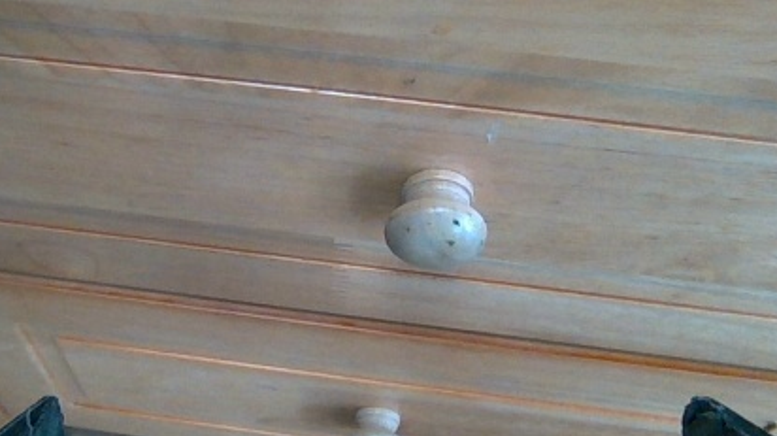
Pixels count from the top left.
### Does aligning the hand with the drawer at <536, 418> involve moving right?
Yes

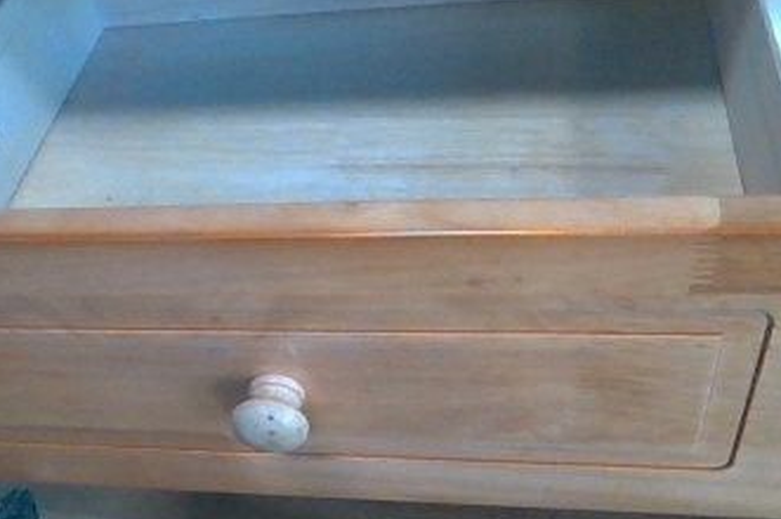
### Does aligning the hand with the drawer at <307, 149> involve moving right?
No

